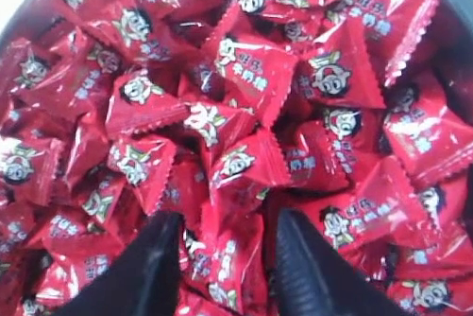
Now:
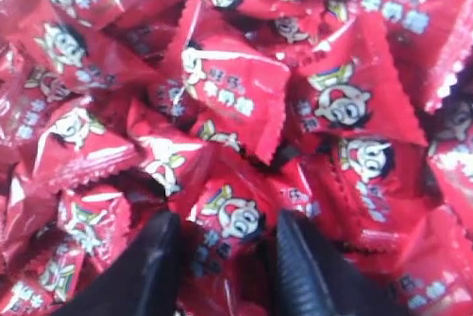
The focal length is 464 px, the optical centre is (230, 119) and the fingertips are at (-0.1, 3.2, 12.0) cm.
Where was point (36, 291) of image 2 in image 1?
[72, 223]
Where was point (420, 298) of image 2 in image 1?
[373, 214]
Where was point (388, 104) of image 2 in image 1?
[361, 80]
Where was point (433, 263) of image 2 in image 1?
[383, 192]
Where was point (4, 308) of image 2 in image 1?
[44, 235]
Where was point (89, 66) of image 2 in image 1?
[151, 40]
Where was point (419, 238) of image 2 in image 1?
[374, 176]
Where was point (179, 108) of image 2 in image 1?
[207, 86]
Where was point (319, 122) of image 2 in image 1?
[314, 92]
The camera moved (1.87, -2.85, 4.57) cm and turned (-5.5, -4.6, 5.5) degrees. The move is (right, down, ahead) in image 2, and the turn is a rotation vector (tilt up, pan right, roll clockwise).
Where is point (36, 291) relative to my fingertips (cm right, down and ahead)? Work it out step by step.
Match in image 1: (72, 223)
Lens distortion: small
Without the rotation = (72, 223) rotated by (5.5, 4.6, -5.5) degrees = (123, 188)
Disparity in y = 188 − 291 = -103 px
Pixels from centre = 188 − 119 = 69 px
Depth = (focal length × move down − pixels from centre × move ahead) ÷ disparity = (464 × (-2.85) − 69 × 4.57) ÷ (-103) = (-1322.4 − 315.33) ÷ (-103) = -1637.73 ÷ (-103) = 15.9 cm
Right of the camera = (x − centre x) × depth ÷ focal length = (36 − 230) × 15.9 ÷ 464 = -6.6 cm
Down from the camera = (y − centre y) × depth ÷ focal length = (291 − 119) × 15.9 ÷ 464 = 5.9 cm
Offset = (right, down, depth) − fingertips = (-6.6, 5.9, 15.9) − (-0.1, 3.2, 12.0) = (-6.5, 2.7, 3.9) cm
Between the fingers? no
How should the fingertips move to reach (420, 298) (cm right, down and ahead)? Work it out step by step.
Match in image 1: (373, 214)
Lens distortion: small
Without the rotation = (373, 214) rotated by (5.5, 4.6, -5.5) degrees = (419, 154)
Disparity in y = 154 − 298 = -144 px
Pixels from centre = 154 − 119 = 35 px
Depth = (focal length × move down − pixels from centre × move ahead) ÷ disparity = (464 × (-2.85) − 35 × 4.57) ÷ (-144) = (-1322.4 − 159.95) ÷ (-144) = -1482.35 ÷ (-144) = 10.3 cm
Right of the camera = (x − centre x) × depth ÷ focal length = (420 − 230) × 10.3 ÷ 464 = 4.2 cm
Down from the camera = (y − centre y) × depth ÷ focal length = (298 − 119) × 10.3 ÷ 464 = 4.0 cm
Offset = (right, down, depth) − fingertips = (4.2, 4.0, 10.3) − (-0.1, 3.2, 12.0) = (4.3, 0.8, -1.7) cm
Between the fingers? maybe
